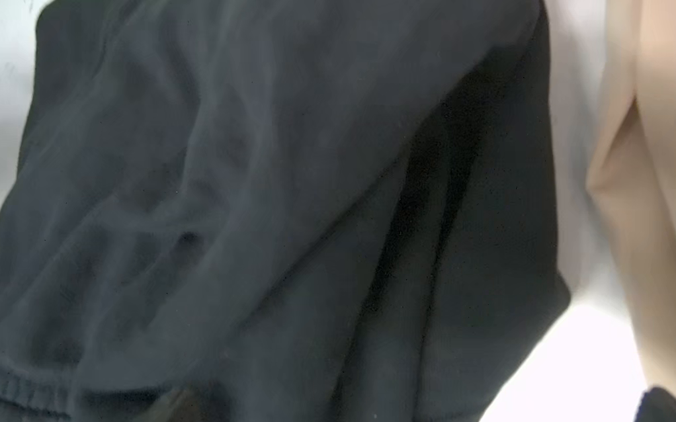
nearer item, the point at (657,191) vs the point at (52,8)	The point at (657,191)
distance camera to the point at (512,387)	171 millimeters
the point at (450,370) camera distance	159 millimeters
